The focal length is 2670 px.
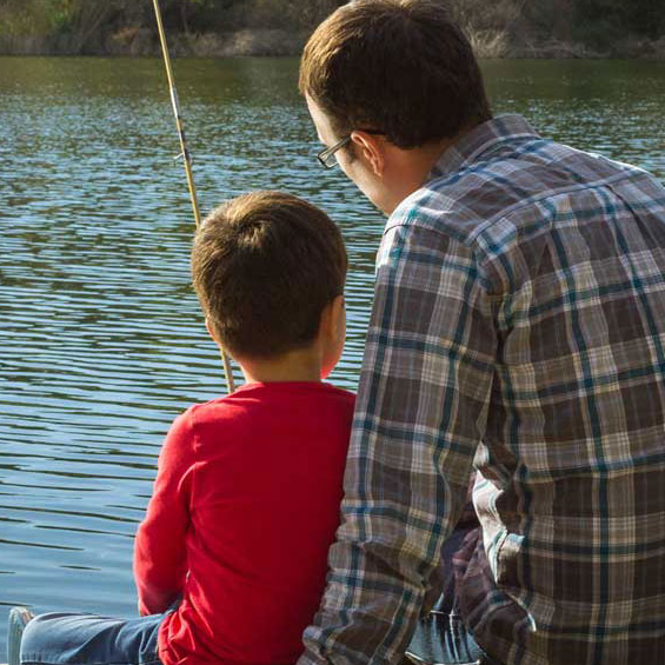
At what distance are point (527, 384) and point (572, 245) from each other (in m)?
0.17

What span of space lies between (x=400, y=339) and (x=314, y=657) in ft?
1.26

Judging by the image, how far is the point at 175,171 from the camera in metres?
23.7

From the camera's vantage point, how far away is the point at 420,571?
3151 mm

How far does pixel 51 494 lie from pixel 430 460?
474 centimetres

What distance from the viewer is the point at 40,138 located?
2875 centimetres

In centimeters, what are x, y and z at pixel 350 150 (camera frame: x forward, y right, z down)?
(341, 2, -23)

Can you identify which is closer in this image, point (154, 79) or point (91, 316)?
point (91, 316)

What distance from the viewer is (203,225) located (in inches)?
133

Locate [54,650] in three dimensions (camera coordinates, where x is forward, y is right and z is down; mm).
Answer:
(3579, -372, 425)

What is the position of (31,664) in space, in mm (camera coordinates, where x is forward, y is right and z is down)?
(3612, -407, 448)

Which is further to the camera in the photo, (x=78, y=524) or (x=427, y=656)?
(x=78, y=524)

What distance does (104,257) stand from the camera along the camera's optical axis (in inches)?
618

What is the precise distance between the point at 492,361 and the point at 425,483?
0.16 m

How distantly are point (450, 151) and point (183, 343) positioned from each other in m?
8.28

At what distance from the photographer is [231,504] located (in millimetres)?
3272

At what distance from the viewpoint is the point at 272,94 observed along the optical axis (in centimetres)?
4128

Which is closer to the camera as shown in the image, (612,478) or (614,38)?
(612,478)

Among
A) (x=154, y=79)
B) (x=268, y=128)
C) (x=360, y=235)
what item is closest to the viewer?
(x=360, y=235)

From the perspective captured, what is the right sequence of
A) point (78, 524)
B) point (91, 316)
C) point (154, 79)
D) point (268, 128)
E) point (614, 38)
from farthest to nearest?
point (614, 38), point (154, 79), point (268, 128), point (91, 316), point (78, 524)

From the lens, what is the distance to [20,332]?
1189cm

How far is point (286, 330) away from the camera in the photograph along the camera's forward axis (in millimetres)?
3306

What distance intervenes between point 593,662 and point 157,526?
57 cm
